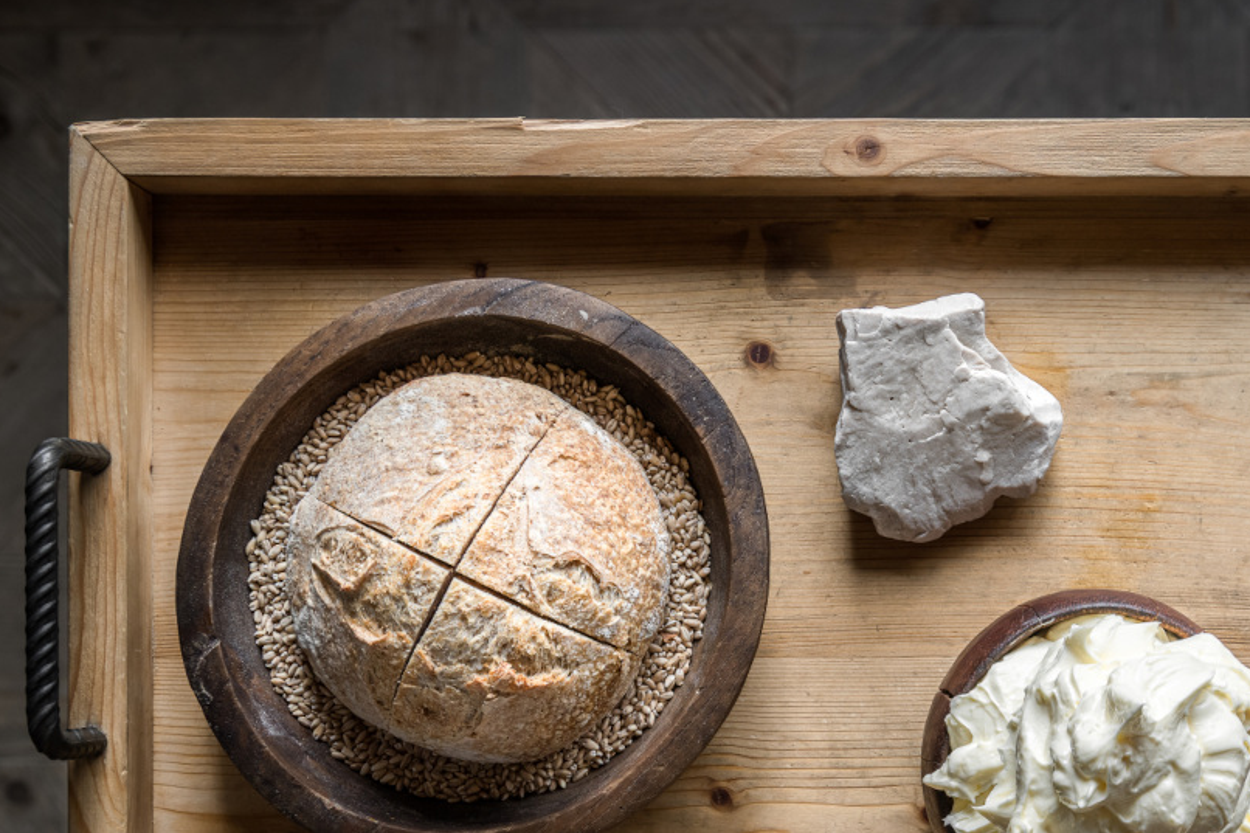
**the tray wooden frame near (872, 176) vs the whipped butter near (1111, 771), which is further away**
the tray wooden frame

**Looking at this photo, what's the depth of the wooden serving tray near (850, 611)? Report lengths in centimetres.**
61.0 cm

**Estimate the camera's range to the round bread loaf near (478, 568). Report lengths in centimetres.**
50.5 cm

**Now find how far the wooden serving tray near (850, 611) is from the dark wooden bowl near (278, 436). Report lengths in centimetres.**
25.8 cm

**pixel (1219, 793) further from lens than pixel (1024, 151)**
no

